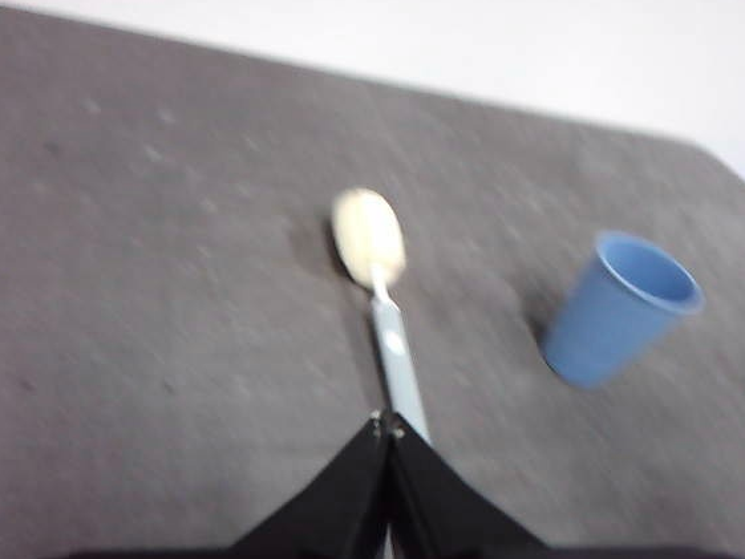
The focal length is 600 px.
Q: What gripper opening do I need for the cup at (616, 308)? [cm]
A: 7.1 centimeters
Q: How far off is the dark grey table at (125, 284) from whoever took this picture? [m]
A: 0.406 meters
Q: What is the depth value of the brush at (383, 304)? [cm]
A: 45.3 centimeters
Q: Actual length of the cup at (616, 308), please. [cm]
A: 12.4 centimeters
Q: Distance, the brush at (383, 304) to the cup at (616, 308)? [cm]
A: 16.9 centimeters
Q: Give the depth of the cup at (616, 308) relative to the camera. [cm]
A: 43.3 centimeters
